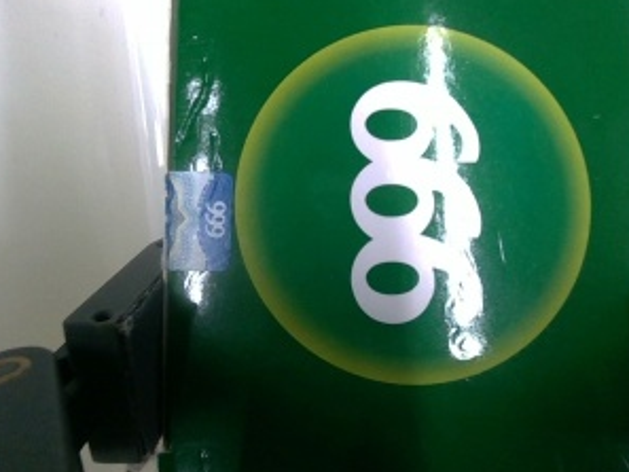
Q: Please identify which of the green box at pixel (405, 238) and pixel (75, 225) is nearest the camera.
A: The green box at pixel (405, 238).
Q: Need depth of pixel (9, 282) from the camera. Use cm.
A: 18 centimetres.
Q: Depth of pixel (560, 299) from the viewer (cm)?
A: 7 centimetres.
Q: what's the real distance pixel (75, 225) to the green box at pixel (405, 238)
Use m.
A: 0.14 metres.
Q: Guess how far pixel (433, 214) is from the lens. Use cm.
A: 7 centimetres.
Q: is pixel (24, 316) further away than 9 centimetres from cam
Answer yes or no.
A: Yes.
